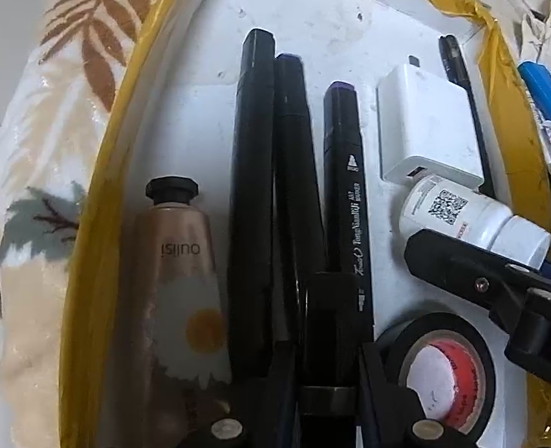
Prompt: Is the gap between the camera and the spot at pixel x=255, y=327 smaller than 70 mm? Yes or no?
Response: No.

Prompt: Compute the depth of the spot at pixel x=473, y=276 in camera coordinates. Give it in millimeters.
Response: 114

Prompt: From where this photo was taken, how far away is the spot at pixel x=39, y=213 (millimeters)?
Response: 138

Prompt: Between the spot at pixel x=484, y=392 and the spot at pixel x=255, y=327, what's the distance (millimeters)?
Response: 101

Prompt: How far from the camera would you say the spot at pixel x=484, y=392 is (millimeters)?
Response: 139

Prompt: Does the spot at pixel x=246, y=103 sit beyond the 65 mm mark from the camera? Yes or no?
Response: Yes.

